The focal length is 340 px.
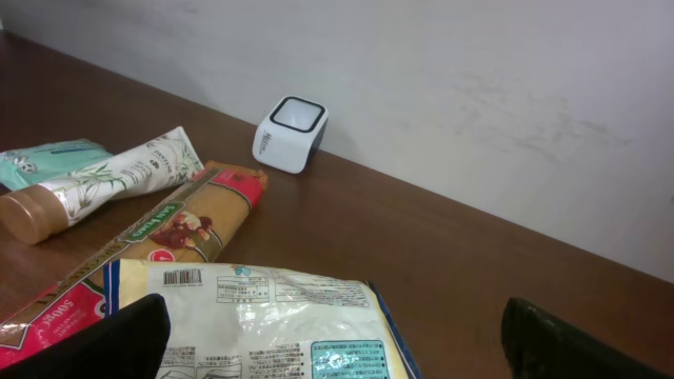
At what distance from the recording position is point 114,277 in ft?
0.805

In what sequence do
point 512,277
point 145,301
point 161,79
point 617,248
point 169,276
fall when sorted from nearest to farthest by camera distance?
point 145,301 → point 169,276 → point 512,277 → point 617,248 → point 161,79

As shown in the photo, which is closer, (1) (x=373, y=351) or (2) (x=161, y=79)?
(1) (x=373, y=351)

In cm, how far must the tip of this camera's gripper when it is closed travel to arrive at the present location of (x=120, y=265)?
22.3

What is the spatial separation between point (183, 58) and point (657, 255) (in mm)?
920

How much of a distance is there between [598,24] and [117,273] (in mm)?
624

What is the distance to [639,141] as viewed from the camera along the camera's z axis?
495 mm

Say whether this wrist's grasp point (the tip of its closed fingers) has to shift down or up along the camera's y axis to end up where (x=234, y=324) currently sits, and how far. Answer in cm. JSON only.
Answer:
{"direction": "down", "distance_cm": 6.4}

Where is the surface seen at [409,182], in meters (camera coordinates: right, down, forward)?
(0.140, -0.010, 0.638)

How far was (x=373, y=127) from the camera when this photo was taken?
24.31 inches

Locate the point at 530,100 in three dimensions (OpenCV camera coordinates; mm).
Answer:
(301, -134, 520)

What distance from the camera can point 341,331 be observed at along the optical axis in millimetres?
266

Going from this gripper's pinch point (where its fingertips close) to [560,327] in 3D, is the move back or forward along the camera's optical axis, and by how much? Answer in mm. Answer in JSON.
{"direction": "back", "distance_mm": 22}

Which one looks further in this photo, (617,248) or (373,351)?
(617,248)

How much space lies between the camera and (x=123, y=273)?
0.246 meters

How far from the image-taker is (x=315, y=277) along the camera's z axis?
30.8 centimetres

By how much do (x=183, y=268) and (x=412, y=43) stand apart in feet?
1.549

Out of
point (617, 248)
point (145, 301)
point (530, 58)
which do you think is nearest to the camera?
point (145, 301)

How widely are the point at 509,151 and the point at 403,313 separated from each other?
356 mm

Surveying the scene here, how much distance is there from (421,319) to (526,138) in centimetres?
36.2

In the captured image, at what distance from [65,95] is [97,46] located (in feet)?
0.729

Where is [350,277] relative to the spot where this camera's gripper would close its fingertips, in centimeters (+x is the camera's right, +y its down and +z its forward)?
(1.8, 6.3, 28.1)

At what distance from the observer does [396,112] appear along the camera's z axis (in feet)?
1.945

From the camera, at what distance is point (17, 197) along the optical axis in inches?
11.35

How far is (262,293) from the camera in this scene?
265 mm

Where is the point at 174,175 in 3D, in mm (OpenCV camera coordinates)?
(-194, -16, 414)

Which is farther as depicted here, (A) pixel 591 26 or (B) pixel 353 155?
(B) pixel 353 155
